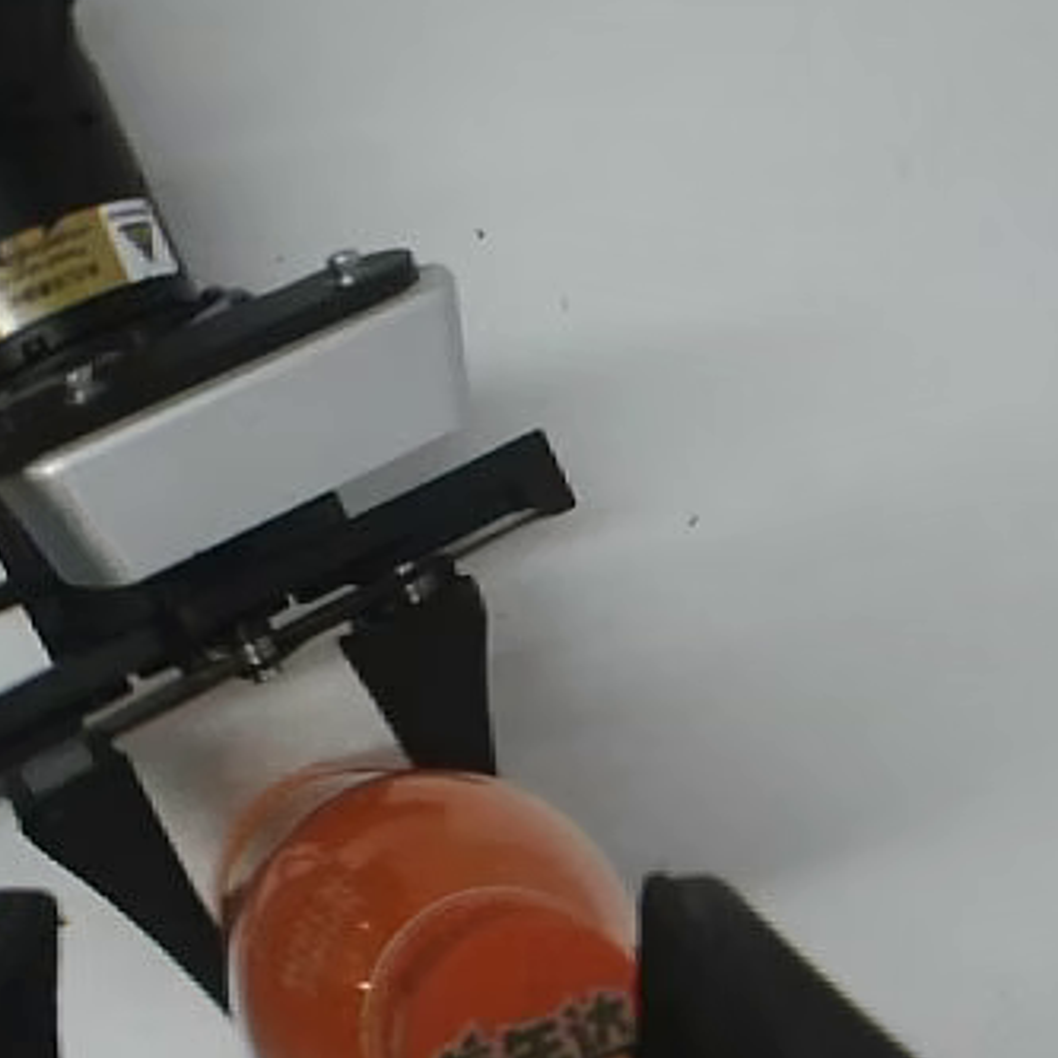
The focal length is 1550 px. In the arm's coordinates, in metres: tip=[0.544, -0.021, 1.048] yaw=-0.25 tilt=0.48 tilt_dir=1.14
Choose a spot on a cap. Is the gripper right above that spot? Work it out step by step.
Cap: pixel (516, 1046)
Where the gripper would land: (291, 903)
Error right in the picture ≈ 0.020 m
Error up in the picture ≈ -0.009 m
Picture right, in the arm's axes = (cos(yaw), sin(yaw)) = (cos(-0.25), sin(-0.25)) = (0.969, -0.247)
Picture up, in the arm's axes = (-sin(yaw), cos(yaw)) = (0.247, 0.969)
Move = error right × picture right + error up × picture up = 0.020 × (0.969, -0.247) + (-0.009) × (0.247, 0.969) = (0.017, -0.014) m
New position = tip + move = (0.544, -0.021) + (0.017, -0.014) = (0.561, -0.035) m
Distance to move = √(0.017² + (-0.014)²) = 0.022 m
Lined up (within 0.02 m)? 0.022 ≥ 0.02, so no
